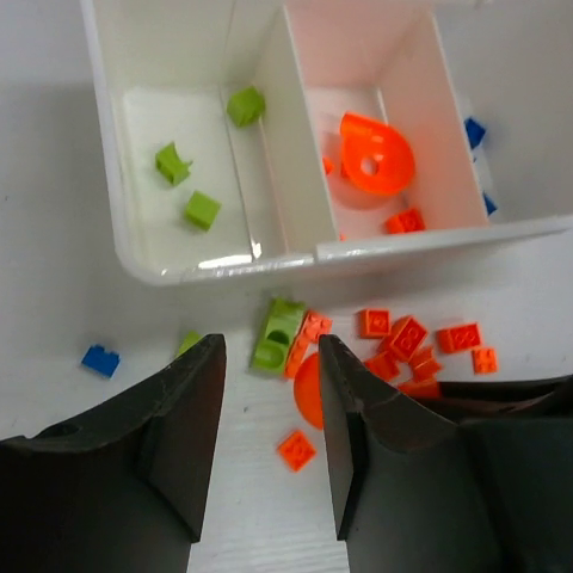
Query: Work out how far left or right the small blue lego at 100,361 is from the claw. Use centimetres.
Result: left by 8.9cm
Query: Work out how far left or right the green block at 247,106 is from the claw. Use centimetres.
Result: left by 2.1cm
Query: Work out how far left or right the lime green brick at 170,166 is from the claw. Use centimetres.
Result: left by 6.0cm
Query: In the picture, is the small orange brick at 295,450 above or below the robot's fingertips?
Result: below
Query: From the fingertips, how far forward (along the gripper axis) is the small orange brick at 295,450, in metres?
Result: 0.011m
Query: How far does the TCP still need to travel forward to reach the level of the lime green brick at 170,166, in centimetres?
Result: 12.6cm
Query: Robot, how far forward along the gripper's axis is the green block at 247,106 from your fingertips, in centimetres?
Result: 16.7cm
